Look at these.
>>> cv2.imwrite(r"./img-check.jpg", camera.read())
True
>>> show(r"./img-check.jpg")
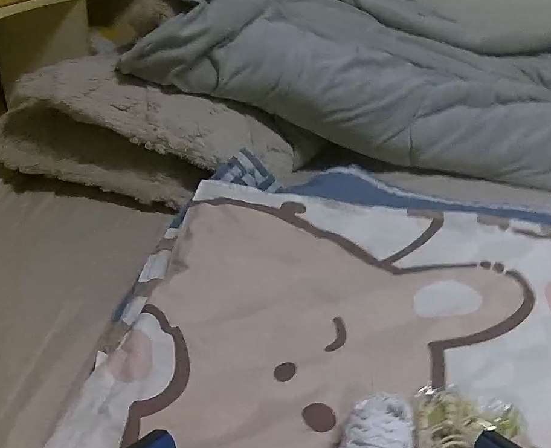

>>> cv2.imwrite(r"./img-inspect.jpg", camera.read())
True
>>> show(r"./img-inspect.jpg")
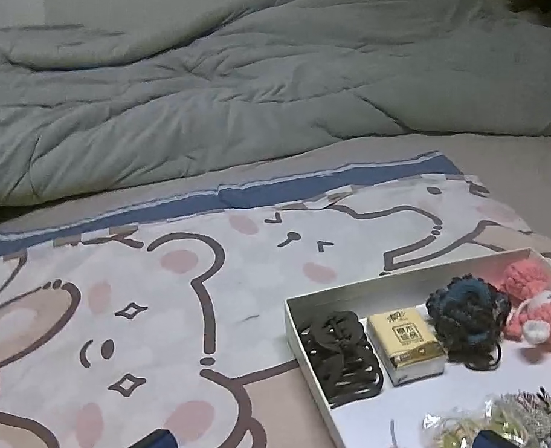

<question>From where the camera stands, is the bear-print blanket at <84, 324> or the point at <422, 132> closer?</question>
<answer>The bear-print blanket at <84, 324></answer>
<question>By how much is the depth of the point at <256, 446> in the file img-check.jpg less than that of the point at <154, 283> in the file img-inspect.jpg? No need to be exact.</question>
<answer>0.25 m</answer>
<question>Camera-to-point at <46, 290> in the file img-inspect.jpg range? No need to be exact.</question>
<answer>About 0.51 m</answer>
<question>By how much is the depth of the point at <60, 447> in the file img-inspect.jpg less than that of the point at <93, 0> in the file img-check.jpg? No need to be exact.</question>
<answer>0.72 m</answer>
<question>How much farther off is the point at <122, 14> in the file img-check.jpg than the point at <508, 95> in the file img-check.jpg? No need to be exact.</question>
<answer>About 0.42 m</answer>
